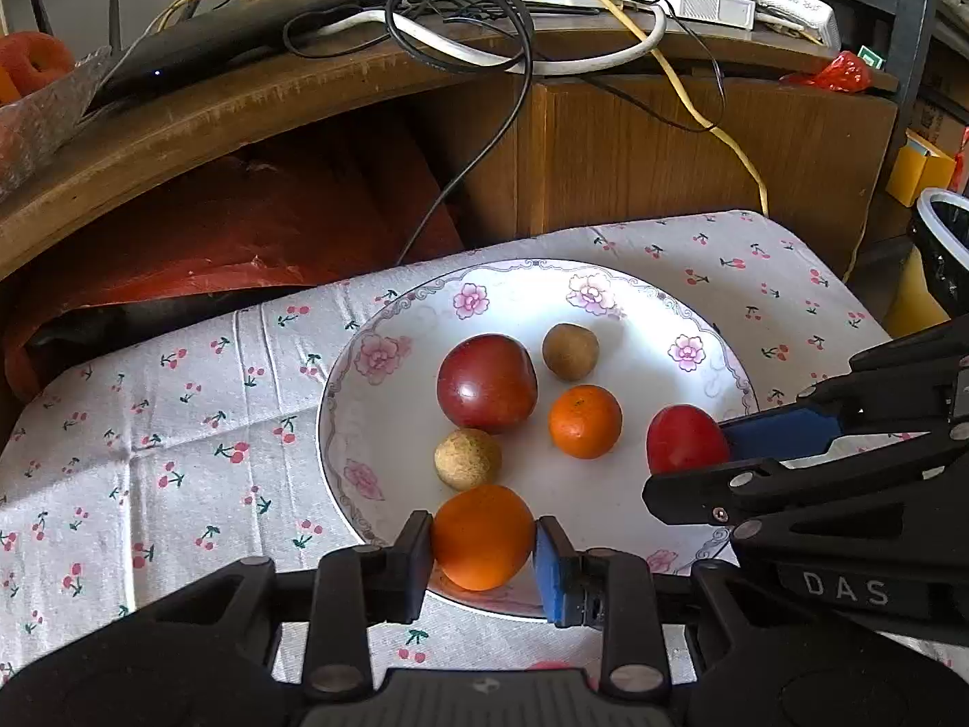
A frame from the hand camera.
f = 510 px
In this image, is the dark red tomato at (486,383) narrower than 0.7 inches? Return JSON. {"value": false}
Which is closer: the bright red tomato at (684,438), the white flowered plate at (371,356)? Return JSON. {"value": "bright red tomato"}
which one closer to camera, the dark red tomato at (486,383) or the red plastic bag at (275,218)? Return JSON. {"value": "dark red tomato"}
